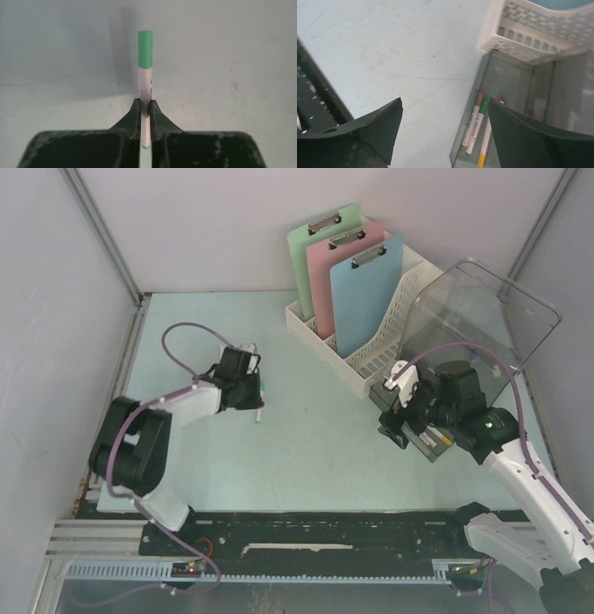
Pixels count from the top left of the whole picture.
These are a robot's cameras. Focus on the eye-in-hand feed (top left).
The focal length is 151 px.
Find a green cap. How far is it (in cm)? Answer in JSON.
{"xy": [145, 52], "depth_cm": 12.1}
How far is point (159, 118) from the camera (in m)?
0.094
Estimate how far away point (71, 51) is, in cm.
13.6
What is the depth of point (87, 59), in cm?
14.1
